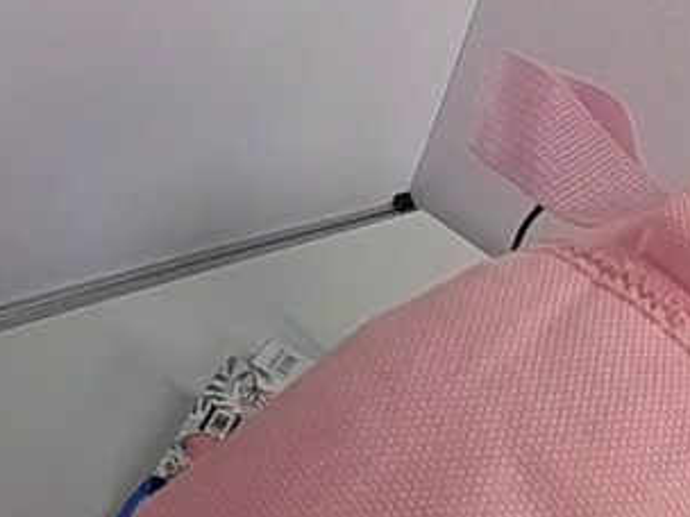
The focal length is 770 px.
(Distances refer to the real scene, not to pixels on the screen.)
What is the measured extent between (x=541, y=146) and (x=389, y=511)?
0.101 m

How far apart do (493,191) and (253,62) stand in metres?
0.409

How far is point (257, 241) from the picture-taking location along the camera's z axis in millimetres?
885

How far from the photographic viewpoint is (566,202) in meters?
0.153

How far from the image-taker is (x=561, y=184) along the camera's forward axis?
0.154 m

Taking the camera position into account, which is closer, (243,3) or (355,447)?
(355,447)

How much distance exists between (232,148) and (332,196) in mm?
212

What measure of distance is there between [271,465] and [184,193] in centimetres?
70.3

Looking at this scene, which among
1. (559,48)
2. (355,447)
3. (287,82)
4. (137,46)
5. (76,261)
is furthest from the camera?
(559,48)

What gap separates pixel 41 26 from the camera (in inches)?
21.45

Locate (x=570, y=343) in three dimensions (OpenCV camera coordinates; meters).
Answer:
(0.027, 0.010, 0.090)

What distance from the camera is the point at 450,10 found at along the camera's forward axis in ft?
3.067

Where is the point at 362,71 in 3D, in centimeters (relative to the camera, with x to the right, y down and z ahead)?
(2.2, -21.4, 87.0)

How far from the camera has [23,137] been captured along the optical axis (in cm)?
58.5

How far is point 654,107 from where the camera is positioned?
33.33 inches

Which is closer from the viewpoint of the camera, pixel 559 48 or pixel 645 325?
pixel 645 325

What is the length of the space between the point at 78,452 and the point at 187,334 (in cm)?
17.7

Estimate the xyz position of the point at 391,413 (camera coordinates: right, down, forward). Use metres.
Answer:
(0.005, 0.017, 0.086)

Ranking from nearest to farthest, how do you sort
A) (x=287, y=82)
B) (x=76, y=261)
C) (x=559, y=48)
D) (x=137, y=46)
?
(x=137, y=46)
(x=76, y=261)
(x=287, y=82)
(x=559, y=48)

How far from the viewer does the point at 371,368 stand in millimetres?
91

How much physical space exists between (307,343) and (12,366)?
10.81 inches

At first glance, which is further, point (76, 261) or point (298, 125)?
point (298, 125)

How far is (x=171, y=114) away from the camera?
69.5 centimetres
